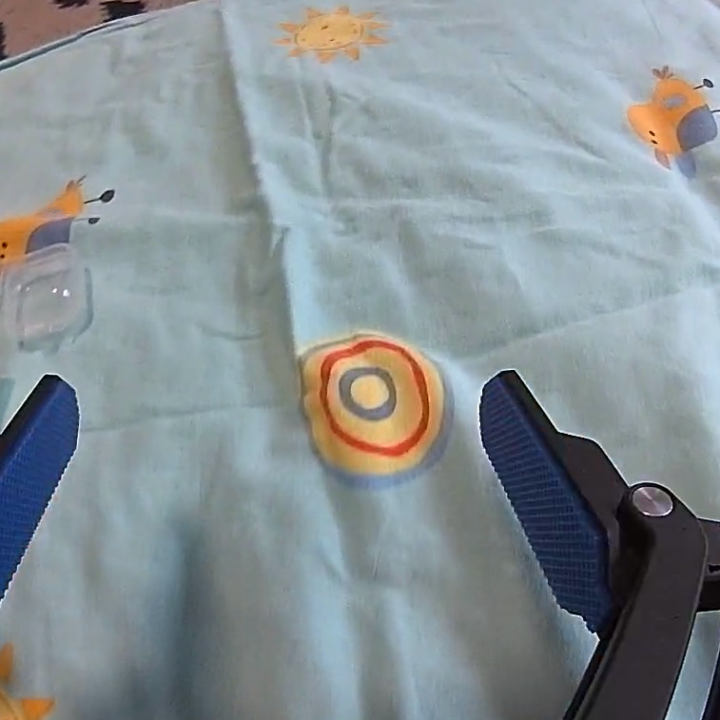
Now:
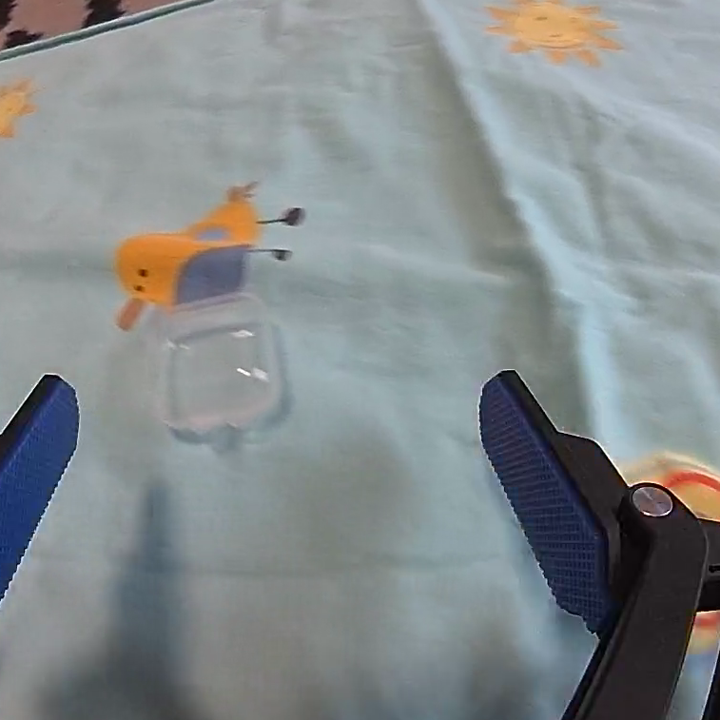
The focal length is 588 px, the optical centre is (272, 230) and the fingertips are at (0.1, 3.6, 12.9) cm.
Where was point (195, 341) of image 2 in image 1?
[35, 284]
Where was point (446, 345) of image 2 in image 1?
[200, 268]
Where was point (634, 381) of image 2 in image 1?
[335, 280]
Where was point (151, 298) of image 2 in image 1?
[9, 261]
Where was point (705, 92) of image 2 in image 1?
[451, 66]
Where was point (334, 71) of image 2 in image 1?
[151, 88]
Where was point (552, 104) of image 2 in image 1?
[306, 92]
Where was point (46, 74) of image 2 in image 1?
out of view
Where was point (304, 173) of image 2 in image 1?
[121, 164]
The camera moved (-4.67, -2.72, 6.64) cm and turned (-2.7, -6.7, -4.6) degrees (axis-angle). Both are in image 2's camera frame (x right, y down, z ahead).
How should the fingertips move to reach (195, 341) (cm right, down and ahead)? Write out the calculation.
Match in image 1: (35, 284)
Lens distortion: noticeable, but triangulation still works here
With the camera's turn undone = (35, 284) rotated by (2.7, 6.7, 4.6) degrees = (110, 239)
Parallax in y = 239 - 341 = -102 px
Pixels from centre = 239 - 230 = 9 px
Depth = (focal length * move down - pixels from centre * move ahead) / parallax = (588 * (-2.72) - 9 * 6.64) / (-102) = (-1599.36 - 59.76) / (-102) = -1659.12 / (-102) = 16.3 cm
Right of the camera = (x - centre x) * depth / focal length = (195 - 272) * 16.3 / 588 = -2.1 cm
Down from the camera = (y - centre y) * depth / focal length = (341 - 230) * 16.3 / 588 = 3.1 cm
Offset = (right, down, depth) - fingertips = (-2.1, 3.1, 16.3) - (0.1, 3.6, 12.9) = (-2.2, -0.5, 3.4) cm
Is that point where the fingertips would close? no
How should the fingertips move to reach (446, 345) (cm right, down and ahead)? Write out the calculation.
Match in image 1: (200, 268)
Lens distortion: small
With the camera's turn undone = (200, 268) rotated by (2.7, 6.7, 4.6) degrees = (267, 237)
Parallax in x = 267 - 446 = -179 px
Pixels from centre = 267 - 272 = -5 px
Depth = (focal length * move right - pixels from centre * move ahead) / parallax = (588 * (-4.67) - (-5) * 6.64) / (-179) = (-2745.96 - (-33.2)) / (-179) = -2712.76 / (-179) = 15.2 cm
Right of the camera: about 4.7 cm
Down from the camera: about 3.1 cm
Offset = (right, down, depth) - fingertips = (4.7, 3.1, 15.2) - (0.1, 3.6, 12.9) = (4.6, -0.5, 2.3) cm
Is that point where the fingertips would close? no
